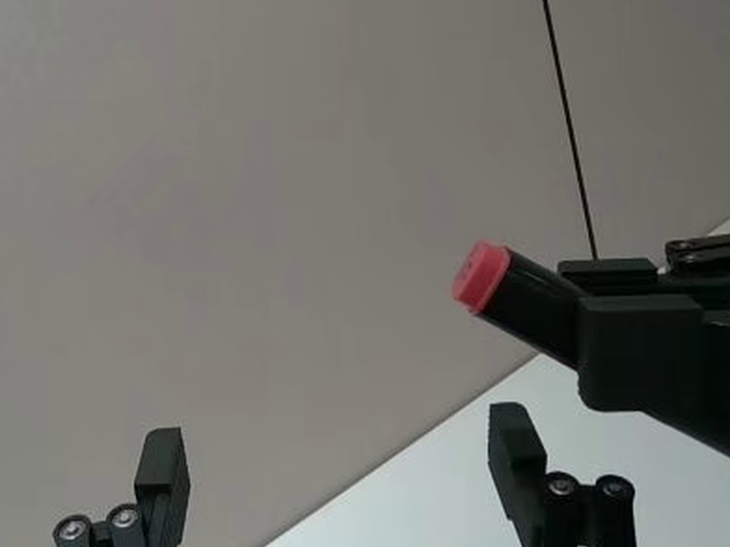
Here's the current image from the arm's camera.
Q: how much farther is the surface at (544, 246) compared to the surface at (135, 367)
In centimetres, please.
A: 14.3
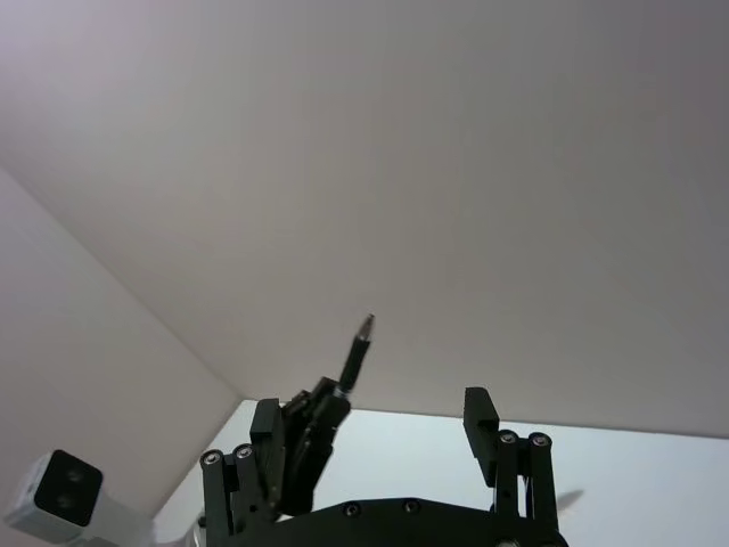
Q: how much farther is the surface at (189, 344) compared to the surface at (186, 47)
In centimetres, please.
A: 51.0
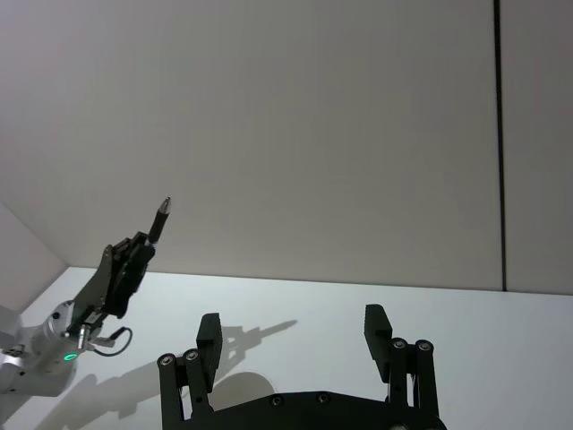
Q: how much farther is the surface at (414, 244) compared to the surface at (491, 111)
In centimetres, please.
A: 13.9
